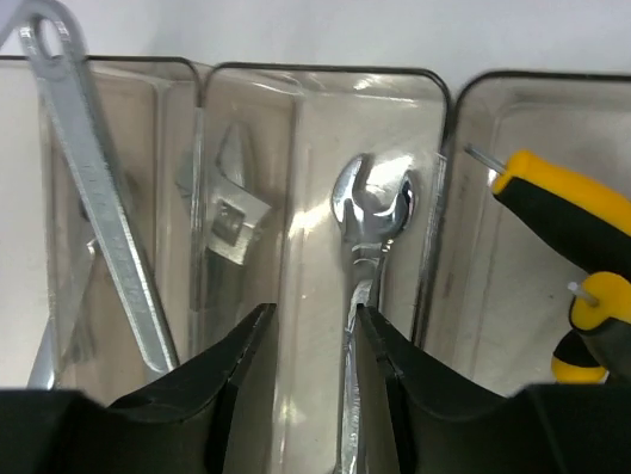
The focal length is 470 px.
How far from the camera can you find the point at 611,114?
0.149 meters

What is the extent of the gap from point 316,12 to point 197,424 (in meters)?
0.178

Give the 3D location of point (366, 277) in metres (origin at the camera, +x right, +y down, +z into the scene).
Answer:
(0.021, 0.016, 0.190)

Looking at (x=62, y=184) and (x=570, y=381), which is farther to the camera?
(x=62, y=184)

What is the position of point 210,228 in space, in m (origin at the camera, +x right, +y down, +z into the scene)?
(-0.047, -0.004, 0.211)

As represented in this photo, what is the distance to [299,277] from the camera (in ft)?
0.691

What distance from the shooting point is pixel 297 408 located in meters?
0.222

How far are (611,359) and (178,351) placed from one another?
7.11 inches

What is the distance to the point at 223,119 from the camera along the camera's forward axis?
0.656 feet

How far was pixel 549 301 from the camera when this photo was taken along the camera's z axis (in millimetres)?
165

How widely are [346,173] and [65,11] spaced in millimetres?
115

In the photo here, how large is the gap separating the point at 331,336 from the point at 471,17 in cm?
13.6

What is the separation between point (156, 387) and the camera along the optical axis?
8.3 centimetres

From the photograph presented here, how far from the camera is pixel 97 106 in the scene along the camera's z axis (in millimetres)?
172

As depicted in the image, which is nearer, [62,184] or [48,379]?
[48,379]

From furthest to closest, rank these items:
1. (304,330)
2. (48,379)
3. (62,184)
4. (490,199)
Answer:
(62,184), (48,379), (304,330), (490,199)

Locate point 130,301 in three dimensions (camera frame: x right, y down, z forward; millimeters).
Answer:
(-82, 29, 207)

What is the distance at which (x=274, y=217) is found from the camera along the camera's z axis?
207mm

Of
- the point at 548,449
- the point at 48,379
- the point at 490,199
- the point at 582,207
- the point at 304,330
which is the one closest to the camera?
the point at 548,449

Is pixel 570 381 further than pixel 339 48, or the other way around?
pixel 339 48

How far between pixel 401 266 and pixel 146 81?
15.2 centimetres

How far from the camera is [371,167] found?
0.616 feet

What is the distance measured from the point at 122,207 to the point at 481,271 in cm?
14.1
